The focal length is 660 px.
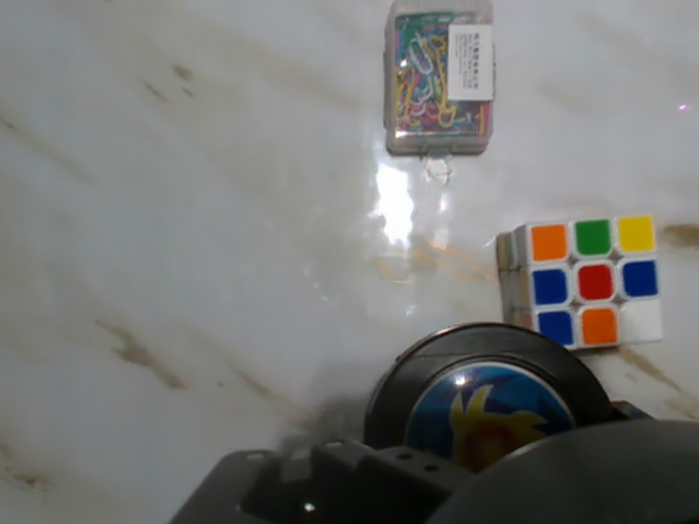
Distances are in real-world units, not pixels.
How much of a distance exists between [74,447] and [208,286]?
105mm

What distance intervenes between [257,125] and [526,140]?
138 millimetres

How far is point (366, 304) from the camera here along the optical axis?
335mm

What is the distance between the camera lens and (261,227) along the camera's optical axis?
33.8cm

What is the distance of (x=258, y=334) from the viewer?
1.104ft

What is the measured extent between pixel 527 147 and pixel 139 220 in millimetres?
202

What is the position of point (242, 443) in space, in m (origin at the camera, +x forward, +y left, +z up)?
(0.334, 0.054, -0.092)

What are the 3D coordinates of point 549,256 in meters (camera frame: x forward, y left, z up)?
(0.276, -0.085, 0.002)

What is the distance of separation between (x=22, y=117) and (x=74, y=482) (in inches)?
7.41

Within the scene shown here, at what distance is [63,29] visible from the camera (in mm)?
347

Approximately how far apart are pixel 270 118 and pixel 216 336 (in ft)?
0.378

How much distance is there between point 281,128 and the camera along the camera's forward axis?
34.0 centimetres

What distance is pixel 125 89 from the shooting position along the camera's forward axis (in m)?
0.344

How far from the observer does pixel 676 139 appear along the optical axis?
0.331 metres

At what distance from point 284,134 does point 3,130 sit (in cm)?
14.4

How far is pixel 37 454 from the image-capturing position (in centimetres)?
33.8

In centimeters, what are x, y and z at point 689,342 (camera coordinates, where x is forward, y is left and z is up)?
(32.8, -17.1, -4.1)

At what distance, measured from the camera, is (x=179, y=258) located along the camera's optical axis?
339mm
